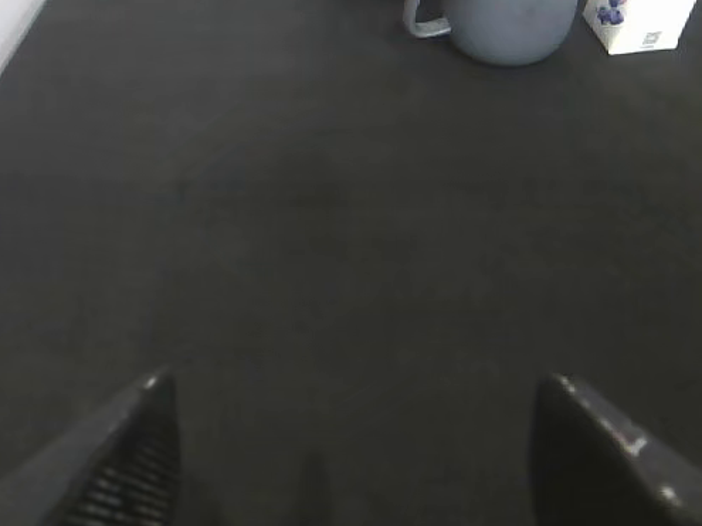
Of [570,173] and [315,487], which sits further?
[570,173]

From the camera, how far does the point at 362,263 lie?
36.5 centimetres

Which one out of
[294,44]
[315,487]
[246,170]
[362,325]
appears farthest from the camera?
[294,44]

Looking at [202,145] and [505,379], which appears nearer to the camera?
[505,379]

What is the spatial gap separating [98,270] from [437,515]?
20.4 centimetres

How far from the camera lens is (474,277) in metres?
0.361

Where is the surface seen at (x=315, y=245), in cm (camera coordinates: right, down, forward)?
(-1.9, -0.9, 37.1)

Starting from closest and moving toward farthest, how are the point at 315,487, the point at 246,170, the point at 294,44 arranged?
the point at 315,487
the point at 246,170
the point at 294,44

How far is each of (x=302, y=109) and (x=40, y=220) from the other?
17.0cm

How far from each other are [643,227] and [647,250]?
16 mm

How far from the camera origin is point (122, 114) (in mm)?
436

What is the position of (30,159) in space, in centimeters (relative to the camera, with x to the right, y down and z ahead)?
(-18.9, -6.1, 40.8)

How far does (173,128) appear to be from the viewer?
430 millimetres

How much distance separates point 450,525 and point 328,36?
347 mm

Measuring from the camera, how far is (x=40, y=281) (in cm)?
35.2

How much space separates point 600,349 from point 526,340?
0.034 metres

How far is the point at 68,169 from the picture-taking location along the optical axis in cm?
40.4

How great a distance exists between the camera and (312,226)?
38.1 centimetres

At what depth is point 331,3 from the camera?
1.724ft

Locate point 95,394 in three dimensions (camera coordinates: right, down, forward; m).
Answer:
(-0.114, 0.059, 0.313)

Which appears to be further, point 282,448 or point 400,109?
point 400,109

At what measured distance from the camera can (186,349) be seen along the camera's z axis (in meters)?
0.329

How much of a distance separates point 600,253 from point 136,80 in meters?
0.311
